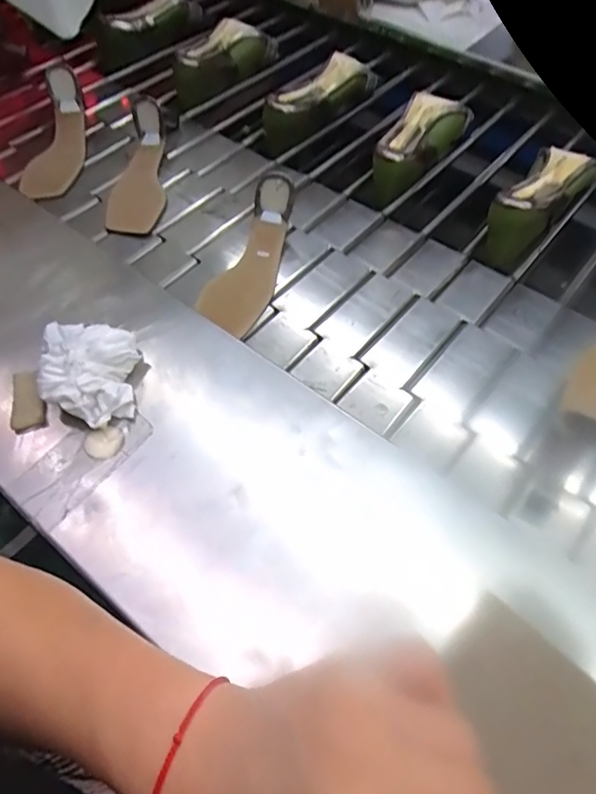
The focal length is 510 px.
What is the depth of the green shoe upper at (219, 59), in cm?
89.4
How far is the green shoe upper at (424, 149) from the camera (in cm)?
73.1
